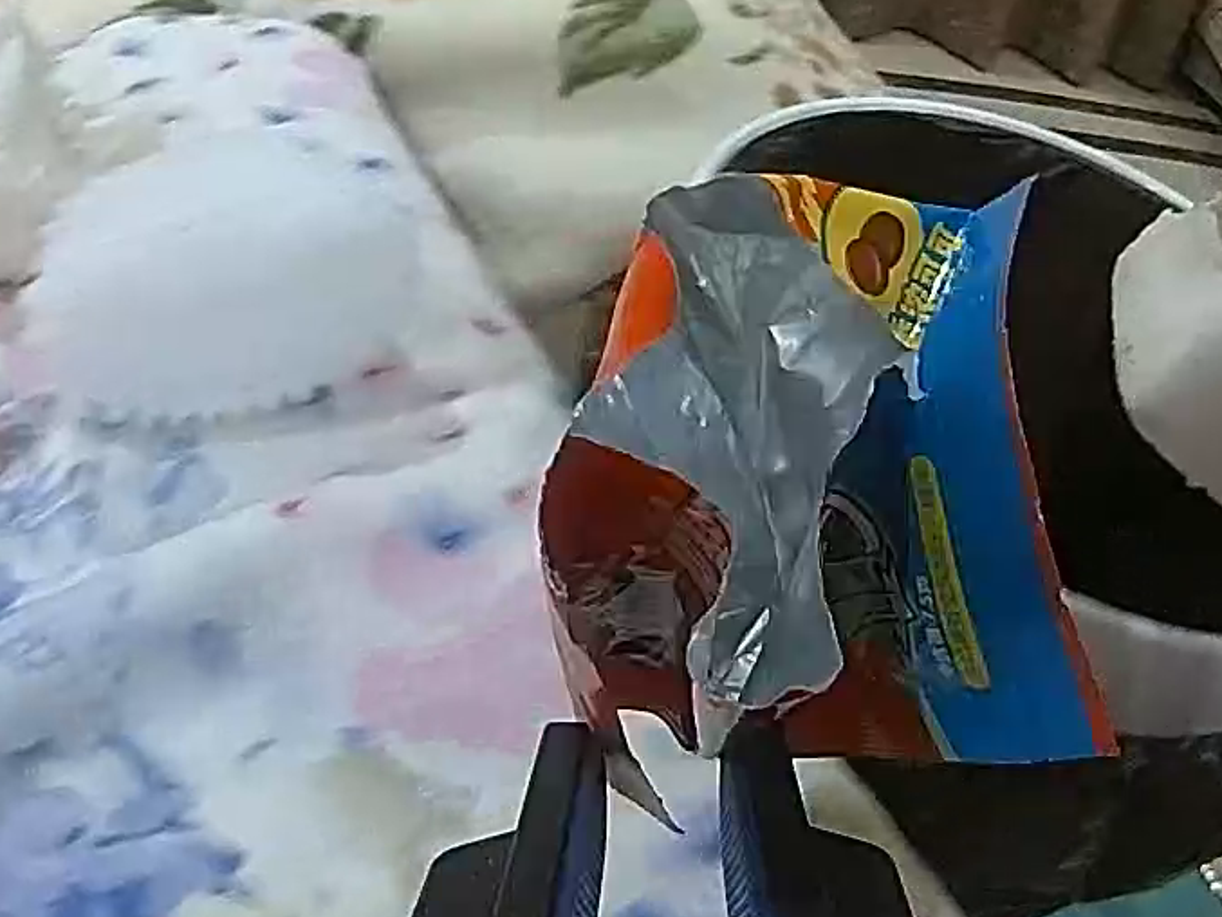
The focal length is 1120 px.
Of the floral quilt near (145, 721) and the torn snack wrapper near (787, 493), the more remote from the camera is the floral quilt.
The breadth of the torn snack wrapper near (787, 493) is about 4.6 cm.
